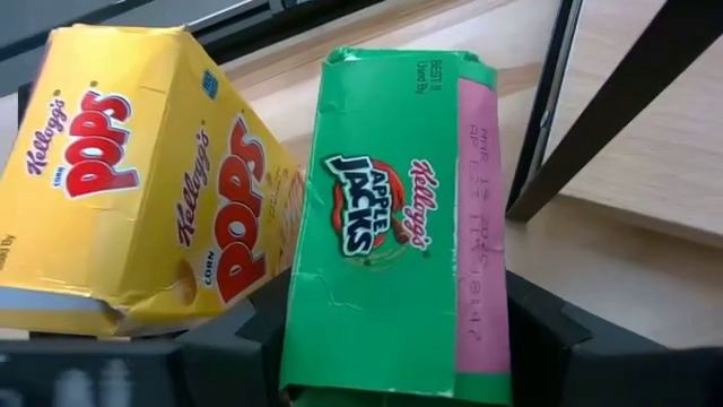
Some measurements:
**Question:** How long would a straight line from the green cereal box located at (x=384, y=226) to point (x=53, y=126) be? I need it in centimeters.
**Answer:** Around 7.6 cm.

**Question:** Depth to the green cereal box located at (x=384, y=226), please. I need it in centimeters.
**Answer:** 7.0 cm.

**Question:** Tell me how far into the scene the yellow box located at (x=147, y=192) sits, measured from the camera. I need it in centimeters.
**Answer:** Close to 8.3 cm.

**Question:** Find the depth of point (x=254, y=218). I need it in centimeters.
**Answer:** Approximately 13.9 cm.

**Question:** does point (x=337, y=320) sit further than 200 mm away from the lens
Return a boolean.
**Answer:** false

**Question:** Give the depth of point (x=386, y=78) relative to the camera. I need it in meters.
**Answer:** About 0.080 m from the camera.

